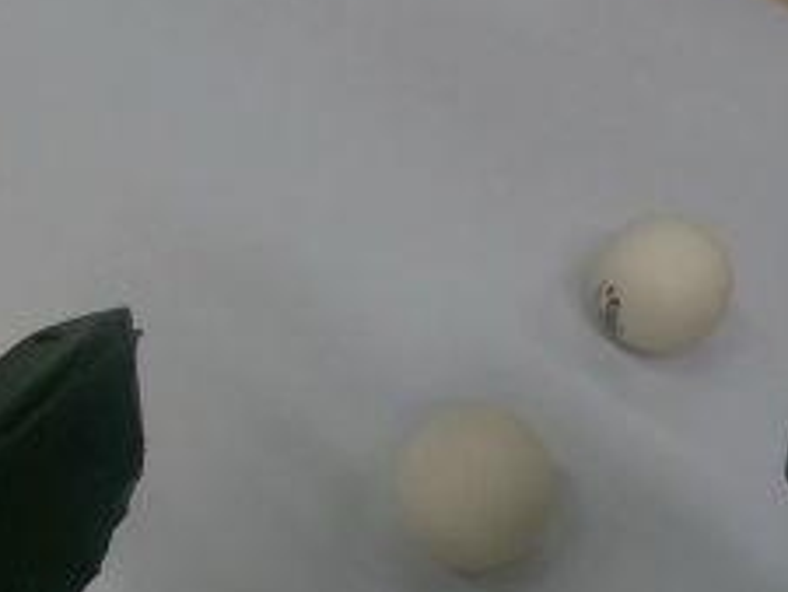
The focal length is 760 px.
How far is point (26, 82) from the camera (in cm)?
28.5
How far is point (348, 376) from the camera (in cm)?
23.0
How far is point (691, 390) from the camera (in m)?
0.238
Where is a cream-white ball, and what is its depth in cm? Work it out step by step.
Pixel: (663, 271)
Edge pixels: (665, 218), (665, 352)
Span in pixels = 352 - 218 = 134 px
Physical span: about 3.8 cm
Depth = focal length * physical span / span in pixels = 760 * 3.8 / 134 = 21.6 cm
